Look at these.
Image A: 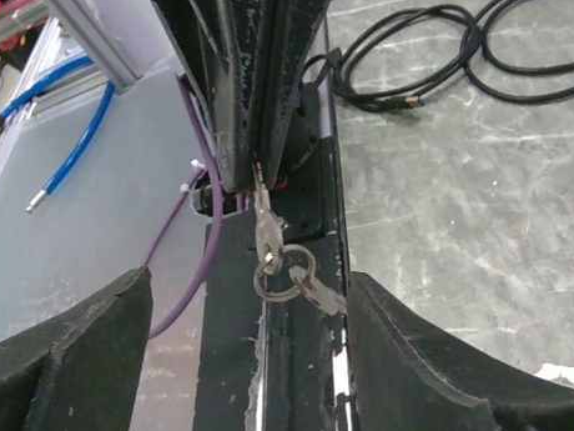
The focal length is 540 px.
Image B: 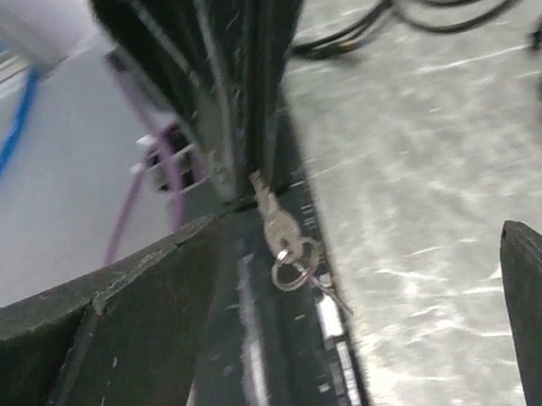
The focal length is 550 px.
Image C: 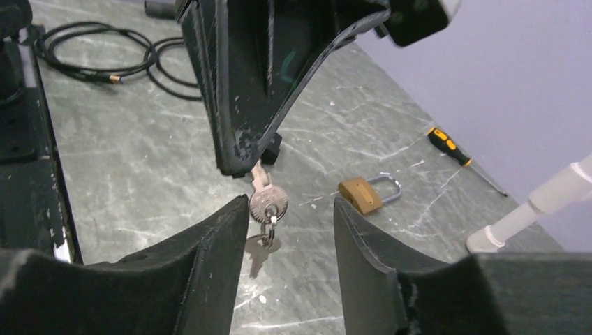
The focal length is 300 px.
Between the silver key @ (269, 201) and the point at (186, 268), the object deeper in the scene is the silver key @ (269, 201).
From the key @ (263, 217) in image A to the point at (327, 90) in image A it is 429 millimetres.
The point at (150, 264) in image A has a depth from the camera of 512 millimetres.
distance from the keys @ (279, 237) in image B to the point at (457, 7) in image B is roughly 374 millimetres
